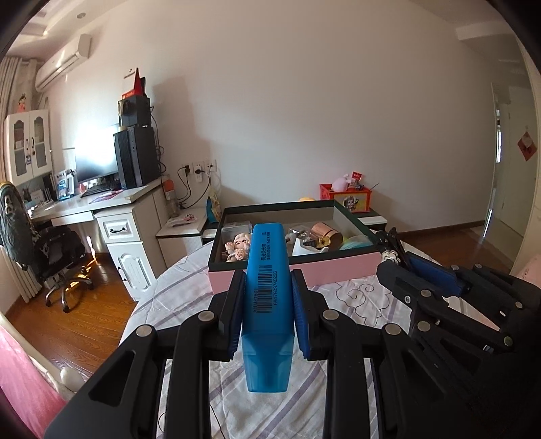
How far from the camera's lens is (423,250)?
4.957ft

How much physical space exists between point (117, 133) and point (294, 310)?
1336 millimetres

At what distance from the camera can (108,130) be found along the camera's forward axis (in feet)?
3.516

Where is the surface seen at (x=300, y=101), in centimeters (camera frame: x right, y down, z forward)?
(23.5, -83.0, 124.4)

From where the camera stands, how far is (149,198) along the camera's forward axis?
109.0 cm

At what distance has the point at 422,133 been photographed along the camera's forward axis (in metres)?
1.335

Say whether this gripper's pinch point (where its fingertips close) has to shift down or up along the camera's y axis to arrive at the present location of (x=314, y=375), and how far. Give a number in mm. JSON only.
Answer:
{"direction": "down", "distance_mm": 127}

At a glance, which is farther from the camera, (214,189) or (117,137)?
(214,189)

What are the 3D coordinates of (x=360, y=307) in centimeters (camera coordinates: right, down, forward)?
(13.4, 12.0, 25.4)

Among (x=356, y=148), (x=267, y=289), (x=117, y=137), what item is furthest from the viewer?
(x=356, y=148)

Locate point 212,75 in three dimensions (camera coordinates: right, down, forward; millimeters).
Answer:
(-365, -1003, 1136)

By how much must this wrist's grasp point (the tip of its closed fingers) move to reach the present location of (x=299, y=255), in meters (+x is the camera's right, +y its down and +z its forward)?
(0.051, 0.016, 0.185)

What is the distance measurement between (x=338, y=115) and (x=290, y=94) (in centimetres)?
37.5

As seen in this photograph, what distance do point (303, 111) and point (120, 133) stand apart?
1.188 meters

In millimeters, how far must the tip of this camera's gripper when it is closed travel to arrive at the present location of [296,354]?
139

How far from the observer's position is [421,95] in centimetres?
119.3

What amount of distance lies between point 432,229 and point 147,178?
2649mm

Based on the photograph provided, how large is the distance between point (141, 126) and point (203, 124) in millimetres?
425

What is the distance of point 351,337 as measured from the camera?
0.209 ft

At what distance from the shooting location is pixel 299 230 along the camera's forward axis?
18.96 inches

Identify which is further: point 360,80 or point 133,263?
point 360,80

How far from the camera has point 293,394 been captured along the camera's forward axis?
152 mm

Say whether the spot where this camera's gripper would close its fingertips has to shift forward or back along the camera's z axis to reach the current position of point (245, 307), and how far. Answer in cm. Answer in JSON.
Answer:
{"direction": "back", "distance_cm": 3.2}

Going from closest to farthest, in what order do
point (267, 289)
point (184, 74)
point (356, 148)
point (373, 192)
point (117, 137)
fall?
point (267, 289) → point (117, 137) → point (184, 74) → point (356, 148) → point (373, 192)

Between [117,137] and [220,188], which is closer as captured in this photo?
[117,137]

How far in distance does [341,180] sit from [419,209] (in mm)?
1035

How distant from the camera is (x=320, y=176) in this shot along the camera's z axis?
145.5 centimetres
